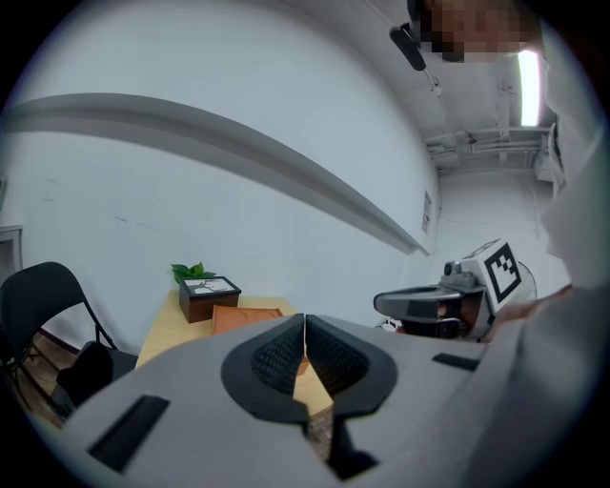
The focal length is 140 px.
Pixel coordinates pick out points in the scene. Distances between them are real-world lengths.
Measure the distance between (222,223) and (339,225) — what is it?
73.4 centimetres

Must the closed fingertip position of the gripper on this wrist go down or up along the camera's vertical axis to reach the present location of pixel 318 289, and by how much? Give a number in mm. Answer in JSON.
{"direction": "down", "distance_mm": 270}

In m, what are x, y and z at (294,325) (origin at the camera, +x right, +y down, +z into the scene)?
(-0.008, 0.057, 0.093)

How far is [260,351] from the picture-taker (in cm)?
5.9

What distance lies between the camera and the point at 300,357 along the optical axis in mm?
93

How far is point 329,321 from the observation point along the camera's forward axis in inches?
3.73

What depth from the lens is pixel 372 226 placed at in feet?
3.902

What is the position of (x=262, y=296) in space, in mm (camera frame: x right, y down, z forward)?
(-250, 306, 779)

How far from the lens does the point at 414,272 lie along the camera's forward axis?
1945 mm

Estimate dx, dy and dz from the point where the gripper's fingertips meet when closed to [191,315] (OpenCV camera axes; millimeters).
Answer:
(-399, 189, 272)

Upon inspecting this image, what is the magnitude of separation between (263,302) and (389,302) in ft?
2.307

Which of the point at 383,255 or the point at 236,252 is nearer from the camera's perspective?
the point at 236,252

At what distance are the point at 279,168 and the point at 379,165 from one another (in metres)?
0.767

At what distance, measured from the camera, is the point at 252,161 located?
0.641 m

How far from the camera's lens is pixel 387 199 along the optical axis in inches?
40.94

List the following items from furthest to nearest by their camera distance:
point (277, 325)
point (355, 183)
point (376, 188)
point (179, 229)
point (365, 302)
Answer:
point (365, 302) → point (376, 188) → point (355, 183) → point (179, 229) → point (277, 325)

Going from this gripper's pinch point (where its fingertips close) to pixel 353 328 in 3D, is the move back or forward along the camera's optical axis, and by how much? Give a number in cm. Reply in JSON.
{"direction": "back", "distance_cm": 2.7}

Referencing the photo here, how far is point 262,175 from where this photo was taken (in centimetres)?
68.1

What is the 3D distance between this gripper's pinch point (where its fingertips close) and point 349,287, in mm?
1149

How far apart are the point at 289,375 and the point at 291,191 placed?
0.799 meters

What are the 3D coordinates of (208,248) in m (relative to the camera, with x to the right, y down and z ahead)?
(-0.466, 0.022, 0.609)

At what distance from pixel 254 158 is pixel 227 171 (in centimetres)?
14.8

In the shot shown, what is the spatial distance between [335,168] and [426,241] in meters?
1.983

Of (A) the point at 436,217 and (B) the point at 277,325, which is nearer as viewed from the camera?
(B) the point at 277,325

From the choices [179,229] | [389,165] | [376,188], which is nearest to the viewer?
[179,229]

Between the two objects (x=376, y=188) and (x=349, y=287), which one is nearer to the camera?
(x=376, y=188)

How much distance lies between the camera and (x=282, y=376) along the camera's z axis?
0.236 ft
